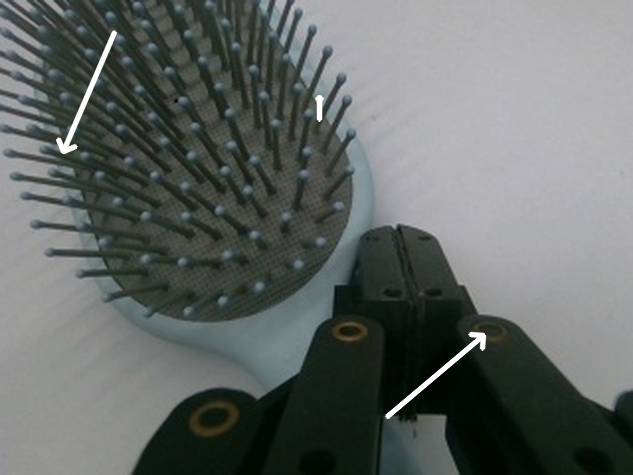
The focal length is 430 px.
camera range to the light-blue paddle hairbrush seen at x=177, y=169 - 9 centimetres
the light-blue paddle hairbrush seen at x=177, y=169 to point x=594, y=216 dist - 11 centimetres
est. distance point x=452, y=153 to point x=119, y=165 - 9 centimetres
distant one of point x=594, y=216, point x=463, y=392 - point x=594, y=216
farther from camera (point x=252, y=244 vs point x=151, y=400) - point x=151, y=400
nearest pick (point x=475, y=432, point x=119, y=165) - point x=475, y=432
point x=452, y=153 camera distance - 12 centimetres
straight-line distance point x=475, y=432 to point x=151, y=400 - 8 centimetres
